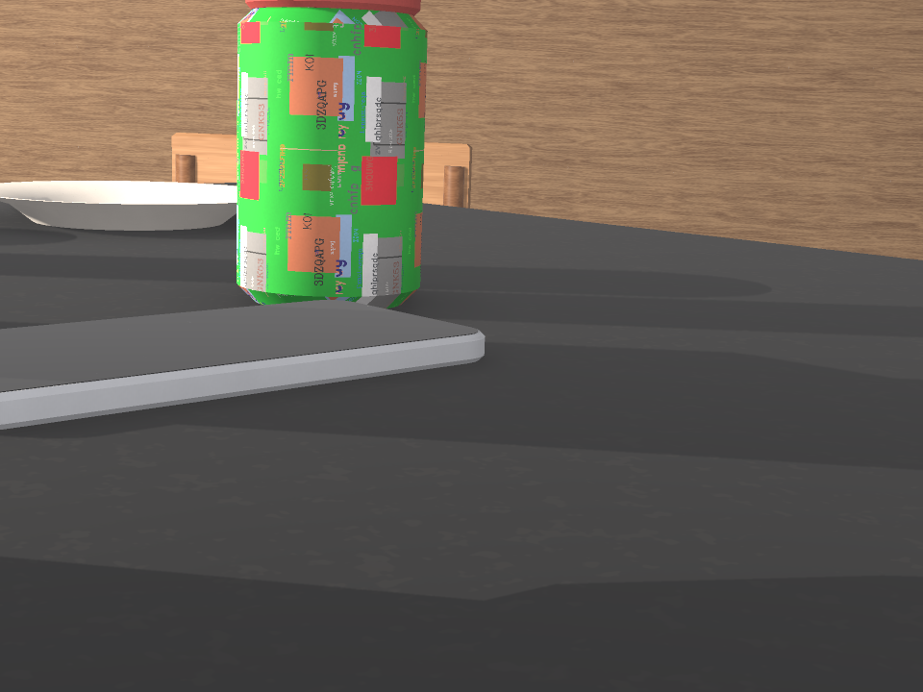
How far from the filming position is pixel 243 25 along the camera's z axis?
456 mm

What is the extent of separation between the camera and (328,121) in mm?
446

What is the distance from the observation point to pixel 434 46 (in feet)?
9.00

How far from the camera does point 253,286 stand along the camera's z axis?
1.529 feet

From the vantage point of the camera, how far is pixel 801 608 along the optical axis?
0.20 m

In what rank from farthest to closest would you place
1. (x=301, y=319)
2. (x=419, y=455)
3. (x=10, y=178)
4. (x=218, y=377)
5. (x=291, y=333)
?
1. (x=10, y=178)
2. (x=301, y=319)
3. (x=291, y=333)
4. (x=218, y=377)
5. (x=419, y=455)

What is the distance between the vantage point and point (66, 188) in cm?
79.5

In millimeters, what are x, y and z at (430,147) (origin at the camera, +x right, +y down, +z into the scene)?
(-42, -268, 1843)

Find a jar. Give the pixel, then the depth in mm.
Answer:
[330, 150], 448 mm

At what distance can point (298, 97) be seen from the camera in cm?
44.5

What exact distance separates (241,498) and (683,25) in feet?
8.34

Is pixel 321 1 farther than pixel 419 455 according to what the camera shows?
Yes

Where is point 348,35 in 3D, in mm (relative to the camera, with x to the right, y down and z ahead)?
(-37, -101, 442)

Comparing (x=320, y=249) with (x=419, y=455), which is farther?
(x=320, y=249)

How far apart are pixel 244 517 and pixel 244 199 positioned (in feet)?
0.80

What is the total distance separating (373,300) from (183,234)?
0.25 m

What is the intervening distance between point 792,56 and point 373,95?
7.664ft

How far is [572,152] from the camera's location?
2.73 meters
